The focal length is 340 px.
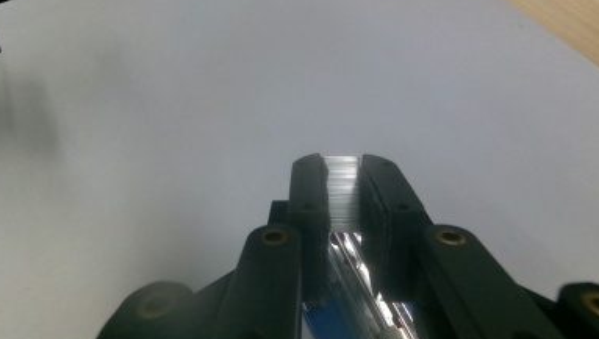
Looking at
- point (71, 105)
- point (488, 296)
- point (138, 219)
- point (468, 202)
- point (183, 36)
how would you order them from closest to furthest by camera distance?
point (488, 296) → point (468, 202) → point (138, 219) → point (71, 105) → point (183, 36)

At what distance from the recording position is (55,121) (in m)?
0.25

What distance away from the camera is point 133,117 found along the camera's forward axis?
24.1 cm

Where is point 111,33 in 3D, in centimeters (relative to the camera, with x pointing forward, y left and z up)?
(29.1, 16.0, 11.7)

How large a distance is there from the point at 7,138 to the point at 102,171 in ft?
0.29

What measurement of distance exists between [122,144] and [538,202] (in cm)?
25.3

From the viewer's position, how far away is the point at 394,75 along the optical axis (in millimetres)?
227

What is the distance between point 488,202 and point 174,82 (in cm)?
22.3

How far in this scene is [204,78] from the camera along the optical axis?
0.25m

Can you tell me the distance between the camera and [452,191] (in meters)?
0.18

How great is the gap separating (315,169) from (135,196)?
6.06 inches

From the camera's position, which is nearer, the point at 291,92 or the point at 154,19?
the point at 291,92

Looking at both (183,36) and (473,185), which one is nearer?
(473,185)

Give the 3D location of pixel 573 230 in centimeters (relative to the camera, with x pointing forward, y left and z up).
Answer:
(16.4, -13.7, -3.0)

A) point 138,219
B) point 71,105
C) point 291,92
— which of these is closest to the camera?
point 138,219

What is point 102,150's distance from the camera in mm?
230

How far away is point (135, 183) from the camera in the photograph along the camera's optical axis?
0.21 m

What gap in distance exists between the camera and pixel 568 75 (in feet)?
0.68

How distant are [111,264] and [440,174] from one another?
18.9 centimetres

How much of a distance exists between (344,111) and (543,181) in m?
0.12

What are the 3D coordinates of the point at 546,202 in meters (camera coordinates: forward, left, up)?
(0.172, -0.129, -0.017)

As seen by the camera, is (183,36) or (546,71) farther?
(183,36)

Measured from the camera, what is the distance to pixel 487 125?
0.653 ft
